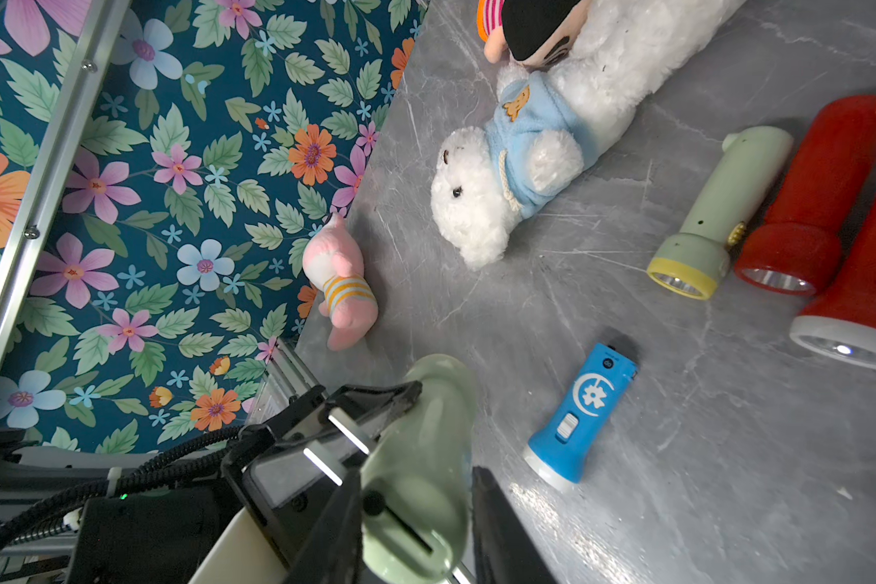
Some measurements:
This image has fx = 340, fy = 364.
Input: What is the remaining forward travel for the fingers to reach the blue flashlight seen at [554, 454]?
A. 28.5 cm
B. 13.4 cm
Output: B
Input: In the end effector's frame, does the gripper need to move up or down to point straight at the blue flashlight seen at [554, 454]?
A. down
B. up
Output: A
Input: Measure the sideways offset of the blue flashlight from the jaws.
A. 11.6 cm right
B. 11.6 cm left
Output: A
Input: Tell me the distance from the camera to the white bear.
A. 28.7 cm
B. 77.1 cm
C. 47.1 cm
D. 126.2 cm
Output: A
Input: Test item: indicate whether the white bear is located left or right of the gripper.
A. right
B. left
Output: A
